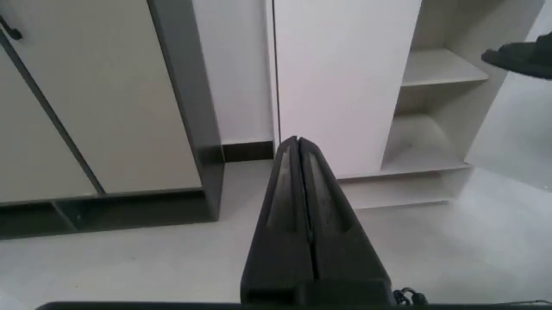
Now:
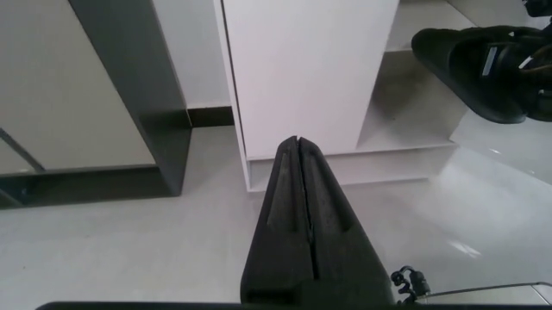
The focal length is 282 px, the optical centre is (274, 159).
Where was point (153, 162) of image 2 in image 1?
[200, 185]
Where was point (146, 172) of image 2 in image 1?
[189, 198]
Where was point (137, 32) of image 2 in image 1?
[194, 77]
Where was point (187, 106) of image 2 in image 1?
[222, 142]
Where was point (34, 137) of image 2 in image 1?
[105, 162]
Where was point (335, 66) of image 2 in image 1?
[361, 97]
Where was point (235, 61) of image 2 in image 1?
[280, 95]
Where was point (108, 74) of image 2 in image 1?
[177, 107]
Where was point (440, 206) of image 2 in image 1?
[463, 226]
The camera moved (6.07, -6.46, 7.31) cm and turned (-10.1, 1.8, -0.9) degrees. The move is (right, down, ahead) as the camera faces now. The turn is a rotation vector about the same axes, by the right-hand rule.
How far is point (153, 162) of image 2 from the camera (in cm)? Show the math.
In image 1: (200, 185)
Lens distortion: small
Corrected for the turn = (200, 185) rotated by (10.1, -1.8, 0.9) degrees = (190, 134)
Disparity in x = 190 - 153 = 37 px
Pixels from centre = 190 - 274 = -84 px
Depth = (focal length * move right - pixels from centre * move ahead) / disparity = (282 * 6.07 - (-84) * 7.31) / 37 = (1711.74 - (-614.04)) / 37 = 2325.78 / 37 = 62.9 cm
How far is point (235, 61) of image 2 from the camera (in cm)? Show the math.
In image 1: (280, 95)
Lens distortion: small
Corrected for the turn = (280, 95) rotated by (10.1, -1.8, 0.9) degrees = (273, 40)
Disparity in x = 273 - 235 = 38 px
Pixels from centre = 273 - 274 = -1 px
Depth = (focal length * move right - pixels from centre * move ahead) / disparity = (282 * 6.07 - (-1) * 7.31) / 38 = (1711.74 - (-7.31)) / 38 = 1719.05 / 38 = 45.2 cm
